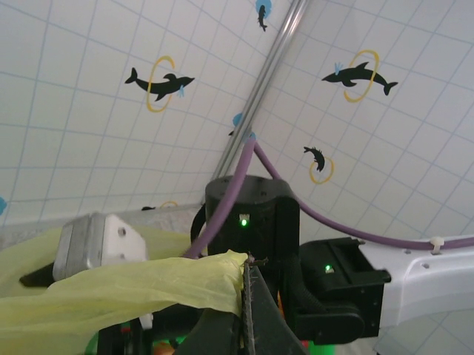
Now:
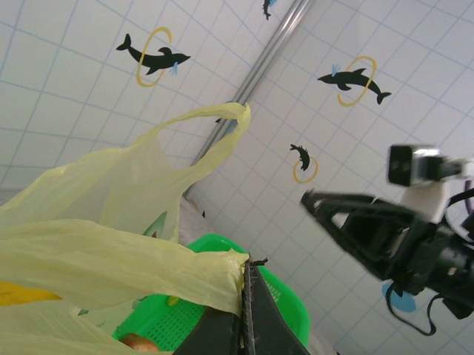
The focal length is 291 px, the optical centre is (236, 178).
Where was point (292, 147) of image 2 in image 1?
[305, 150]
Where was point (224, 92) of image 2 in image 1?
[232, 105]
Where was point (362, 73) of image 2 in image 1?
[365, 67]
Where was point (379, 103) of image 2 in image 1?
[387, 94]
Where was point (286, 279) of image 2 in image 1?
hidden
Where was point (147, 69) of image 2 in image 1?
[156, 96]
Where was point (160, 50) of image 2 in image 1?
[165, 77]
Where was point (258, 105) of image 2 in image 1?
[268, 113]
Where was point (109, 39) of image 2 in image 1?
[118, 75]
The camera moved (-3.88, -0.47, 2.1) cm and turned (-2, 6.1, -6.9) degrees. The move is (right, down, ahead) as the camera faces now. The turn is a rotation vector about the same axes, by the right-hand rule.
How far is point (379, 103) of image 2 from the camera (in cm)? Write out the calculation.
Match in image 1: (387, 94)
Lens distortion: small
With the camera's turn undone = (387, 94) rotated by (2, -6.1, 6.9) degrees = (360, 104)
Shift in x = 360 - 379 = -19 px
Pixels from centre = 360 - 236 = 124 px
Depth = (focal length × move right - pixels from centre × move ahead) / shift = (291 × (-3.88) - 124 × 2.1) / (-19) = (-1129.08 - 260.4) / (-19) = -1389.48 / (-19) = 73.1 cm
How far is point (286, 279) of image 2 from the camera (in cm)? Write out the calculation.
Match in image 1: hidden, so can't triangulate
Depth by eye ≈ 83.2 cm
